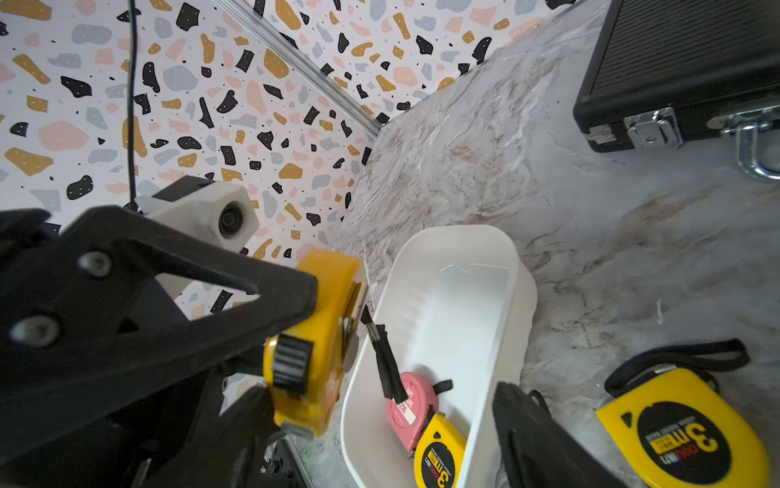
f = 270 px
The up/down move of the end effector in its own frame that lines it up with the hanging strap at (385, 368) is 36 millimetres down.
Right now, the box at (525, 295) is 177 millimetres from the gripper tips.
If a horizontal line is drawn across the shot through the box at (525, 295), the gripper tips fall below it.
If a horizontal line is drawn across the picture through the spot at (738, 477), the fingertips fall above it.
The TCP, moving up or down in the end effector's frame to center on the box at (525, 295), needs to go 51 millimetres down.
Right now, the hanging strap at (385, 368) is 56 millimetres from the gripper tips.
